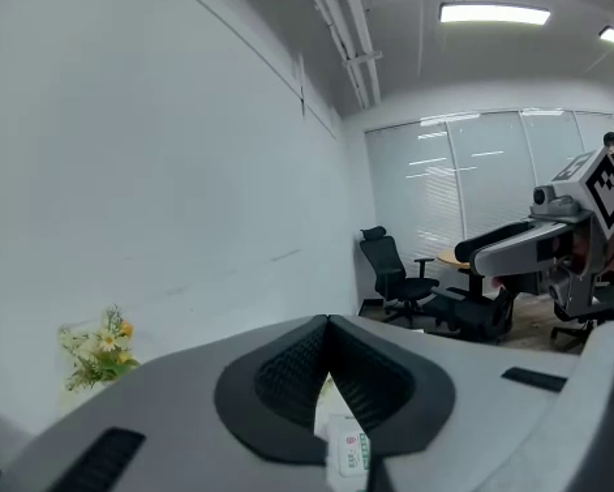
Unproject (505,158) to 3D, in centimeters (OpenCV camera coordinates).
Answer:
(220.8, -91.6, 141.7)

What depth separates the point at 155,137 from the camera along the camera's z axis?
396mm

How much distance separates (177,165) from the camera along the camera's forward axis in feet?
1.526

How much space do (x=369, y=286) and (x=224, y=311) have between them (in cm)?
209.8

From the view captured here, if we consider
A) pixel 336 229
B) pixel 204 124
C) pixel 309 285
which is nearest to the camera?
pixel 204 124

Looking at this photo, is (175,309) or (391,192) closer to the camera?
(175,309)

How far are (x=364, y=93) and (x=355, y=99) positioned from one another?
36.0cm

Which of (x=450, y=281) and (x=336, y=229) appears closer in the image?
(x=336, y=229)

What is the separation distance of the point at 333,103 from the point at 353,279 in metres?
2.076

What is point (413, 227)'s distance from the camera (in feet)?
6.619

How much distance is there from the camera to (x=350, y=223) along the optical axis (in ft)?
6.995

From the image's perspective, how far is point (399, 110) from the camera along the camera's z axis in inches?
73.51

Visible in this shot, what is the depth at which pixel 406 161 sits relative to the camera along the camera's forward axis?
195.0cm

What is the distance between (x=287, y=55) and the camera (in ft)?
3.278

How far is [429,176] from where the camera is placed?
6.104 ft

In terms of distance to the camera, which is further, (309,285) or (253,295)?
(309,285)

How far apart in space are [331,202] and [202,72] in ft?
4.199

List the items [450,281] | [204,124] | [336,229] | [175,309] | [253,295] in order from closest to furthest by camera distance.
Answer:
[175,309]
[204,124]
[253,295]
[336,229]
[450,281]

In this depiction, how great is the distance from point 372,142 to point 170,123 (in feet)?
7.321

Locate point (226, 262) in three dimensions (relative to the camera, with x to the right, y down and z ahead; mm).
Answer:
(-260, 58, 624)

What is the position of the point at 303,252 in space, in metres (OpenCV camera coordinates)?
(-0.023, 0.037, 1.108)

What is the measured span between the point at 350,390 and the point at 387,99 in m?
2.781

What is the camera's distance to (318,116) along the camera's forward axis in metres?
1.465
